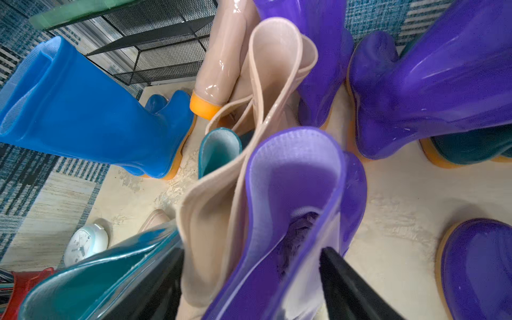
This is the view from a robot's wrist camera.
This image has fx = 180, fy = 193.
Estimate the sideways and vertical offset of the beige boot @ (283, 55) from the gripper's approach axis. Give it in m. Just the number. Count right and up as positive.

0.02, 0.09

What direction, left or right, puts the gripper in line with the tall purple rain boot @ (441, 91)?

right

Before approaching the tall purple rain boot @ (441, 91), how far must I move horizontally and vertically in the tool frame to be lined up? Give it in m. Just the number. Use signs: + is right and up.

0.18, 0.06

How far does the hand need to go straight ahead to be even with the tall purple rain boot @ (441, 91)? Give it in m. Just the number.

0.12

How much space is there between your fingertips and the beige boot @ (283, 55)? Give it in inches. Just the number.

5

